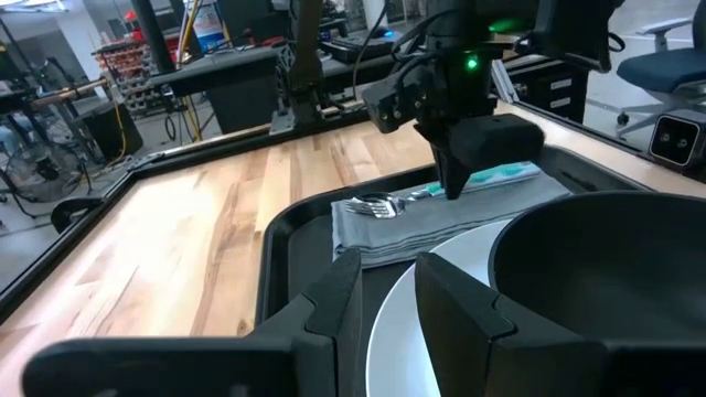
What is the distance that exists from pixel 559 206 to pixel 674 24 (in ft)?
9.222

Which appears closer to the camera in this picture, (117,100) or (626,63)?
(626,63)

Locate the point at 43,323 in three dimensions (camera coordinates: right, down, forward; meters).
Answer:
(-0.322, 0.126, 0.365)

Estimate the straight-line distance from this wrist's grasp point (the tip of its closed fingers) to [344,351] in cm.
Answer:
4.4

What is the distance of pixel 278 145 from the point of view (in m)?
0.674

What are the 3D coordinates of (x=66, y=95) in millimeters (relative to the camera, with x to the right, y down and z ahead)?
(-2539, -929, 3099)

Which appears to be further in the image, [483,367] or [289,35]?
[289,35]

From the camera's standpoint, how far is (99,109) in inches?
128.62

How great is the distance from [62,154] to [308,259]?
358.9 centimetres

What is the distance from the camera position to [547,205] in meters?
0.211

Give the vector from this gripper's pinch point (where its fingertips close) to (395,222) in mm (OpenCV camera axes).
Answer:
(30, 3, 261)

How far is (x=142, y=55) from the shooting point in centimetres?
341.1

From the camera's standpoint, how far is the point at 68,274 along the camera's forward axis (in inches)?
17.29

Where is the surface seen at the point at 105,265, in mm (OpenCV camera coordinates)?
(-312, 79, 439)

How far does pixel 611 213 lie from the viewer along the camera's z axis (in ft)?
0.702

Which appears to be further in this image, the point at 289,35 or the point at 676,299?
the point at 289,35

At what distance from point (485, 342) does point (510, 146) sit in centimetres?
24.6

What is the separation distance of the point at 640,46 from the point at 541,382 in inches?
124.47

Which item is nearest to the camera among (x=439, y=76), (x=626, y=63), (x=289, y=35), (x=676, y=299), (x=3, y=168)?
(x=676, y=299)

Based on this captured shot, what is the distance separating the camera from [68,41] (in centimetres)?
356.4

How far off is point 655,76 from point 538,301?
6.610ft

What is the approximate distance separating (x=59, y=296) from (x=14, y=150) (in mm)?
3490

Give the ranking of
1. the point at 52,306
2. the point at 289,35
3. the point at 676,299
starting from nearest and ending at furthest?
the point at 676,299
the point at 52,306
the point at 289,35

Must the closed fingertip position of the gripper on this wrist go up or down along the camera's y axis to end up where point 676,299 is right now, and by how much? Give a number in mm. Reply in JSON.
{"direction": "down", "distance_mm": 38}

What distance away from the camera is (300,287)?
1.075 ft

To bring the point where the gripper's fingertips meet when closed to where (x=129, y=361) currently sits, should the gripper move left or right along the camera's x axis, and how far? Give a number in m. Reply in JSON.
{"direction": "left", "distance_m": 0.033}

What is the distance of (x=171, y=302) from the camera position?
35.3 centimetres
